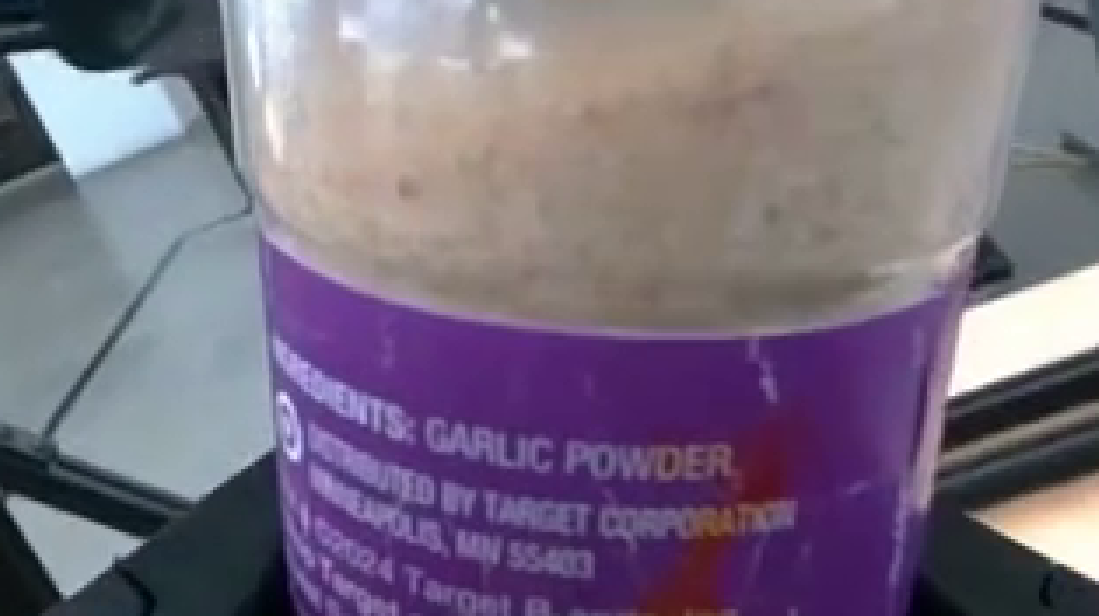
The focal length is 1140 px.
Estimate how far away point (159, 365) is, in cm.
386.7
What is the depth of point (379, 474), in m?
0.064
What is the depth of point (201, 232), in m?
4.988
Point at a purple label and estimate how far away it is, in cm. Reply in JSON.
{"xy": [607, 512], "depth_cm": 6.0}
